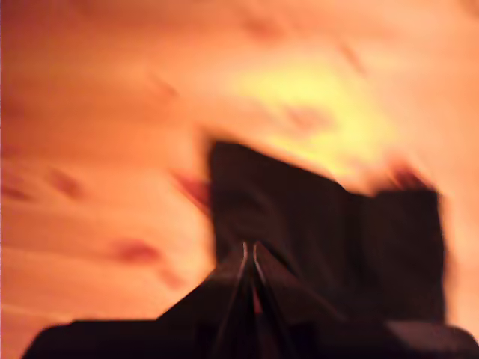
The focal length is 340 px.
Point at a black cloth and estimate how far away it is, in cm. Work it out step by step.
Position in the image: (368, 253)
Endpoints: (211, 211), (443, 267)
Apparent size = √((443 − 211)² + (267 − 211)²) = 239 px
Real size ≈ 20.3 cm
Distance from the camera = focal length × real size ÷ apparent size = 340 × 20.3 ÷ 239 = 28.9 cm
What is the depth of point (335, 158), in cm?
33.6
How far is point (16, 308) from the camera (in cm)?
29.3
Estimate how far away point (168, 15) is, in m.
0.45
